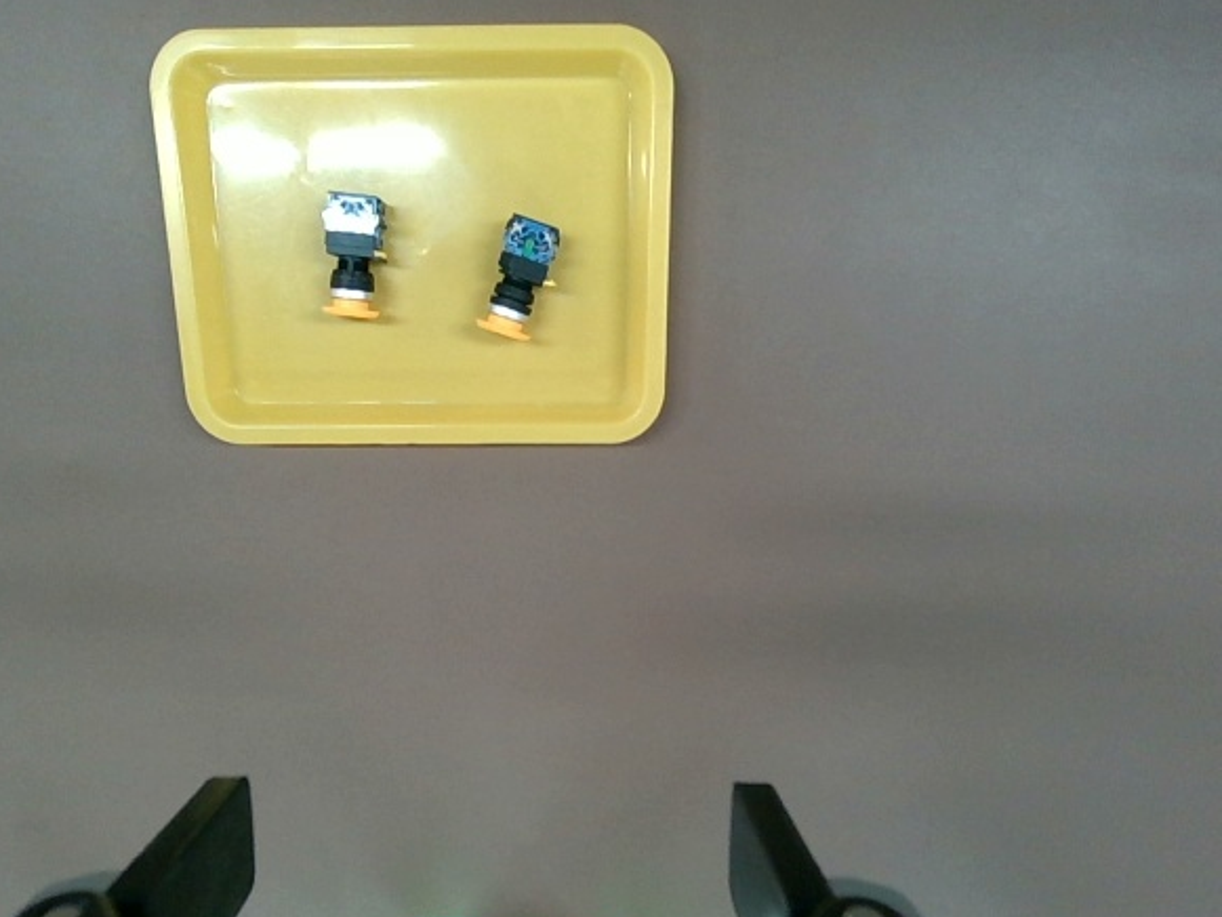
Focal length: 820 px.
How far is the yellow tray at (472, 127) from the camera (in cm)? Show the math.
Real span ≈ 33.4 cm
Edges: (169, 234), (667, 234)
Span in pixels = 667 − 169 = 498 px
Distance = focal length × real span / span in pixels = 820 × 33.4 / 498 = 55.0 cm
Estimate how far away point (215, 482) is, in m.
0.611
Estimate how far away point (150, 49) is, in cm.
53.7
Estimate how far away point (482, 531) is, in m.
0.615
